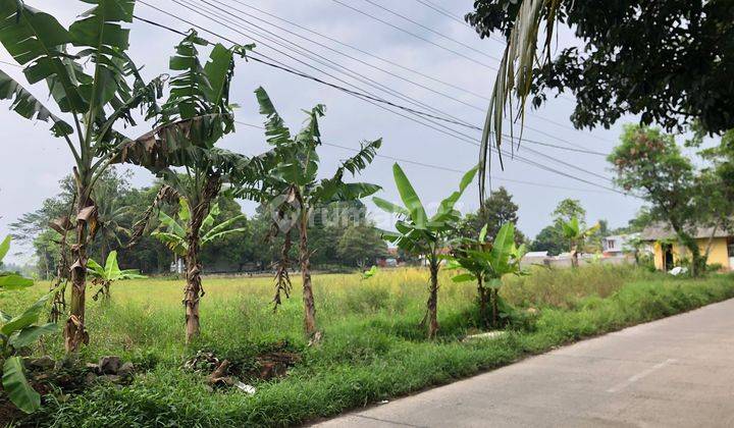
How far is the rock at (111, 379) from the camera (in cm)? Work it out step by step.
Edge pixels: (98, 377), (121, 380)
Physical size ≈ 24.7 cm
Size in the image = √((121 - 98)² + (380 - 377)²) = 23 px
Focal length ≈ 540 px
Depth = focal length · physical size / size in the image = 540 · 24.7 / 23 = 579.9 cm
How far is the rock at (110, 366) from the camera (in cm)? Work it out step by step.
Edge pixels: (98, 363), (122, 363)
Physical size ≈ 27.5 cm
Size in the image = 122 - 98 = 24 px
Depth = focal length · physical size / size in the image = 540 · 27.5 / 24 = 618.8 cm
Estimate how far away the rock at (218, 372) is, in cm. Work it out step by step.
Edge pixels: (224, 359), (218, 384)
Physical size ≈ 30.9 cm
Size in the image = √((224 - 218)² + (384 - 359)²) = 26 px
Depth = focal length · physical size / size in the image = 540 · 30.9 / 26 = 641.8 cm
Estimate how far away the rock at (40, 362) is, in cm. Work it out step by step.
Edge pixels: (25, 364), (55, 362)
Physical size ≈ 30.5 cm
Size in the image = √((55 - 25)² + (364 - 362)²) = 30 px
Depth = focal length · physical size / size in the image = 540 · 30.5 / 30 = 549.0 cm
